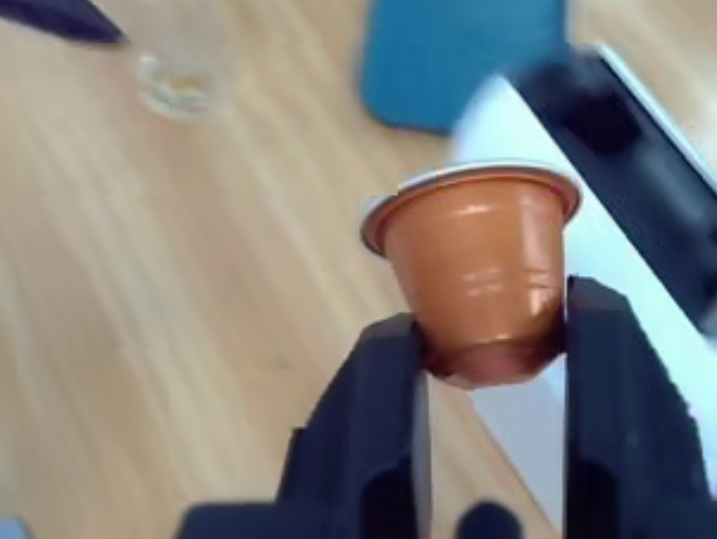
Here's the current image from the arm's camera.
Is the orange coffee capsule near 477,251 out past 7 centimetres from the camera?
Yes
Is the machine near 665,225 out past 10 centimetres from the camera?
Yes
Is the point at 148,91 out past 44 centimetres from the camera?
Yes
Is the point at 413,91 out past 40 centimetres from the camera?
Yes
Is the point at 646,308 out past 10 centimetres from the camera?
Yes
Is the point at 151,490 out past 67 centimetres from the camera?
No
